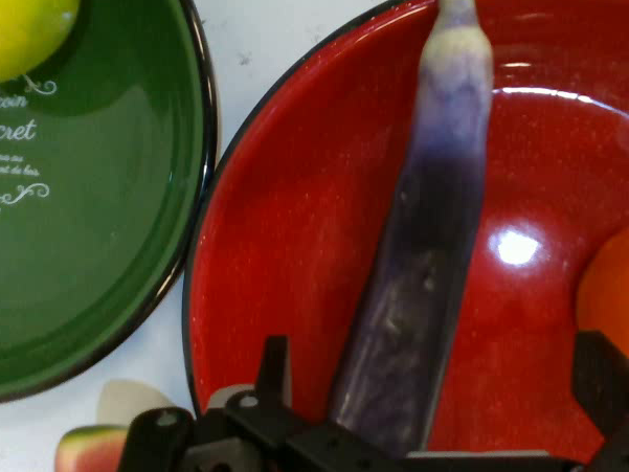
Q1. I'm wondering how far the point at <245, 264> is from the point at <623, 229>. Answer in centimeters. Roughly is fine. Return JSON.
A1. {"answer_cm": 15}

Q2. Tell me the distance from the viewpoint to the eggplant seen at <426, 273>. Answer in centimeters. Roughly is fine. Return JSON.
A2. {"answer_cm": 22}

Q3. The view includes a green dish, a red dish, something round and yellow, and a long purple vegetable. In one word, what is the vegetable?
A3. Eggplant

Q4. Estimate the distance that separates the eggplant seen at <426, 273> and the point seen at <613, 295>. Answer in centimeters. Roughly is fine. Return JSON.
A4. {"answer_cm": 7}

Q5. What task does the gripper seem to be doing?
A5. Handling food in a dish

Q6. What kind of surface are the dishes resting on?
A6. A white surface with printed pictures

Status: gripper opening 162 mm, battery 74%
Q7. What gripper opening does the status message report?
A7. 162 mm

